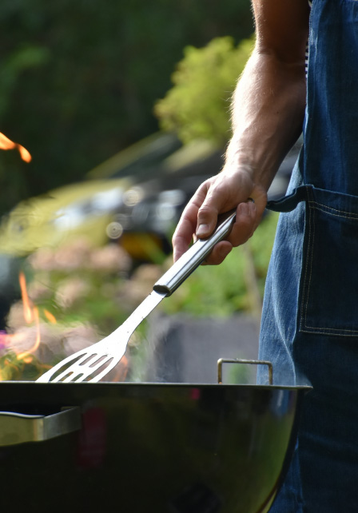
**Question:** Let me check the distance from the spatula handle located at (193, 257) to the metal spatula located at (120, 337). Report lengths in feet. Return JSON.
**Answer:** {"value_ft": 0.4}

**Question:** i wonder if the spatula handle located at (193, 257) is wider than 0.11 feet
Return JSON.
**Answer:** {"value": false}

